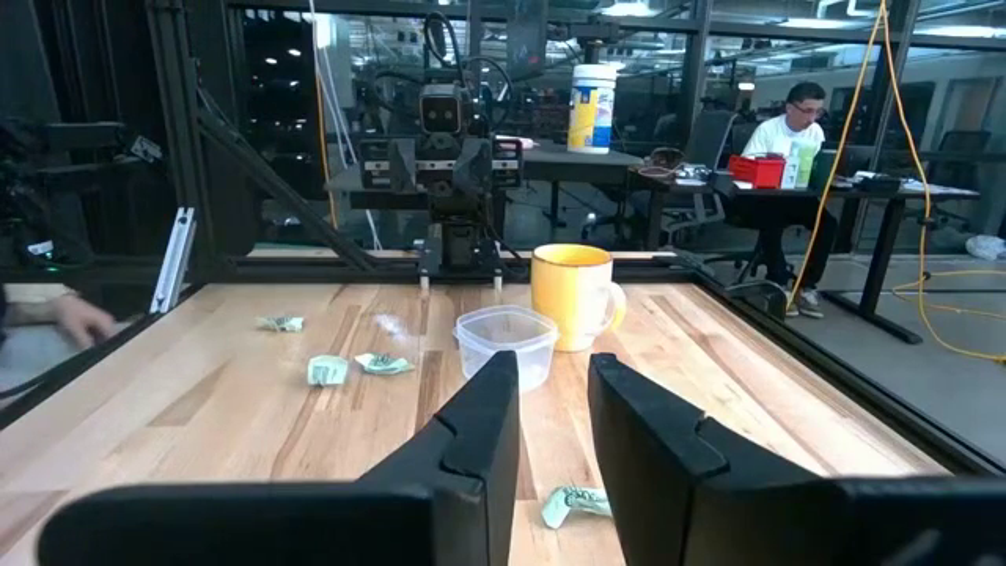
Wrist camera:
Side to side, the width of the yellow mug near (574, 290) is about 97 millimeters.
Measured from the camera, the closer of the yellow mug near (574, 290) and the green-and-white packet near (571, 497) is the green-and-white packet.
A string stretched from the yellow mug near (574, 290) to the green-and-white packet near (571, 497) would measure 228 millimeters.
